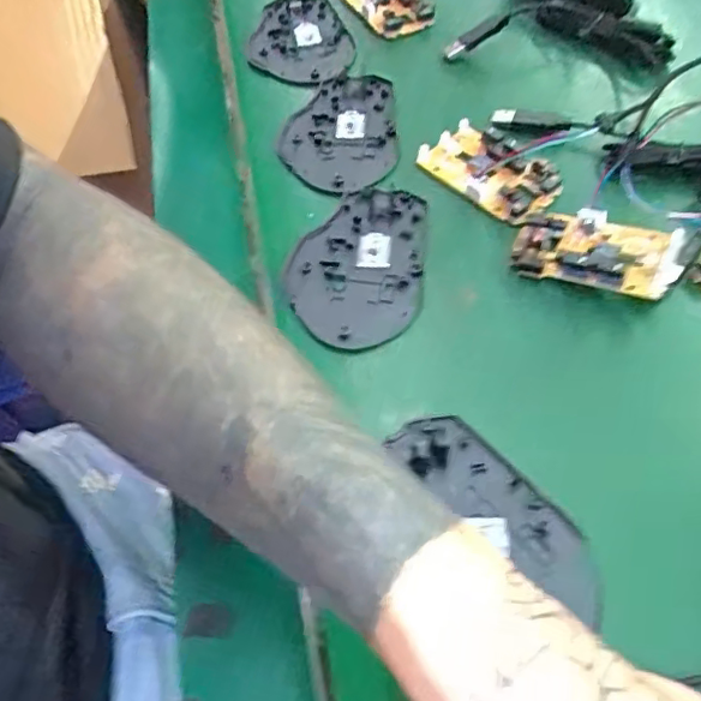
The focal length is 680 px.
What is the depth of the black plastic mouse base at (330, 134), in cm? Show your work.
Edge pixels: (278, 138), (398, 138)
Real size ~ 7.6 cm
Apparent size = 398 - 278 = 120 px
Depth = focal length * real size / apparent size = 680 * 7.6 / 120 = 43.1 cm
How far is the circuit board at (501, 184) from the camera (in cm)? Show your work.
Edge pixels: (440, 136), (548, 207)
Real size ~ 7.6 cm
Apparent size = sqrt((548 - 440)**2 + (207 - 136)**2) = 129 px
Depth = focal length * real size / apparent size = 680 * 7.6 / 129 = 40.1 cm
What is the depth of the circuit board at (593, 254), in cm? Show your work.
Edge pixels: (516, 235), (687, 267)
Real size ~ 9.0 cm
Apparent size = sqrt((687 - 516)**2 + (267 - 235)**2) = 174 px
Depth = focal length * real size / apparent size = 680 * 9.0 / 174 = 35.2 cm
